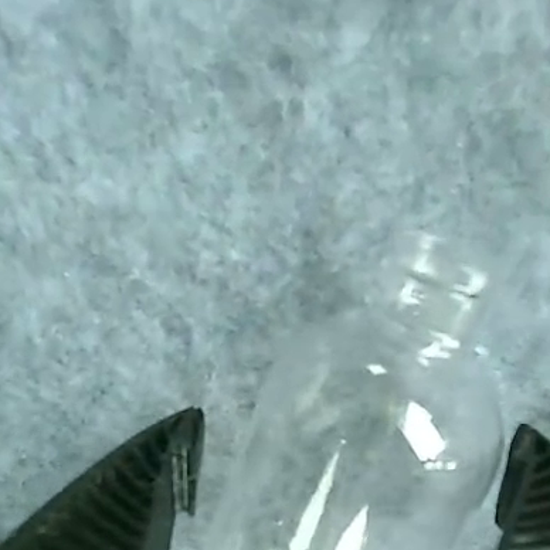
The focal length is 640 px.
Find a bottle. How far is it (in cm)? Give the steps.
Location: (365, 467)
Endpoints: (253, 424), (473, 510)
Size in pixels = √((473 - 253)² + (510 - 424)²) = 236 px
True size ≈ 5.2 cm
Distance = focal length · true size / size in pixels = 640 · 5.2 / 236 = 14.1 cm
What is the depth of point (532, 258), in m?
0.12
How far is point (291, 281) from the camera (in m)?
0.12
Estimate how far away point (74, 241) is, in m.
0.12
